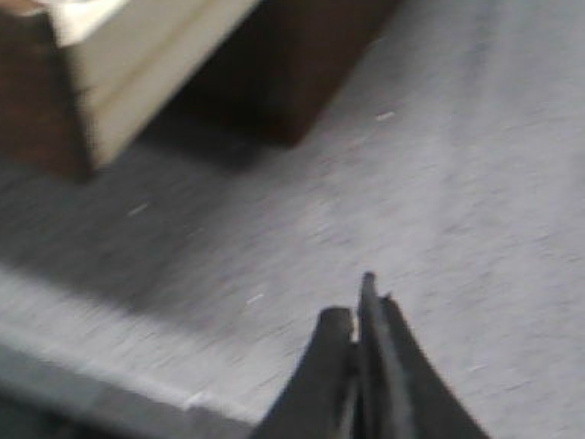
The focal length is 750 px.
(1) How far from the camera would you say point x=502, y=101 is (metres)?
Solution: 0.508 meters
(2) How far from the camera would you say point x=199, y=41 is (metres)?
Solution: 0.333 meters
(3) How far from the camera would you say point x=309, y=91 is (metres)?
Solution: 0.459 meters
